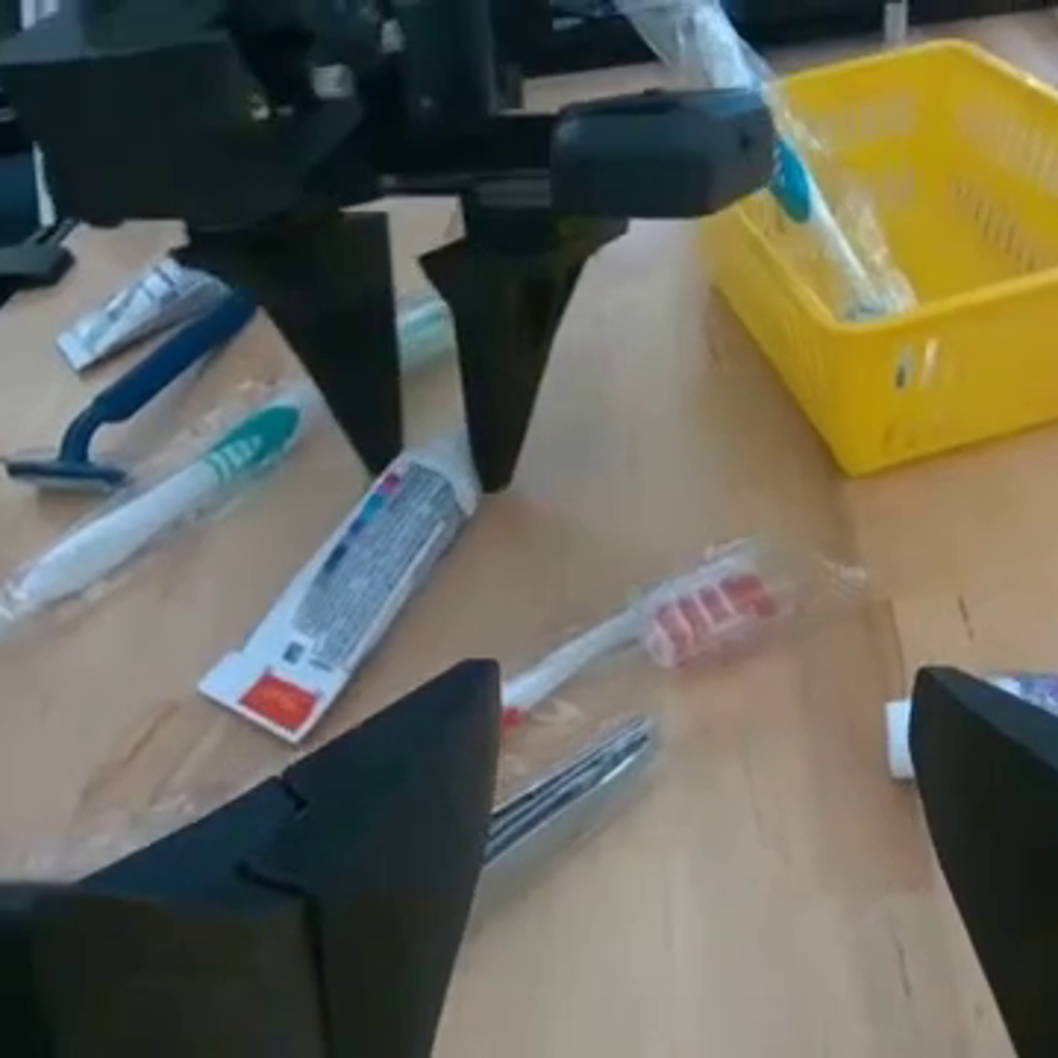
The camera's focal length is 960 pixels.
Question: What's the camera depth reading for the tube in metres?
Answer: roughly 0.244 m

Question: What's the real length of the tube, longest dimension in metres?
Answer: roughly 0.085 m

Question: How far from the wrapped toothbrush at (806, 192) is the tube at (345, 583) in metres?
Answer: roughly 0.176 m

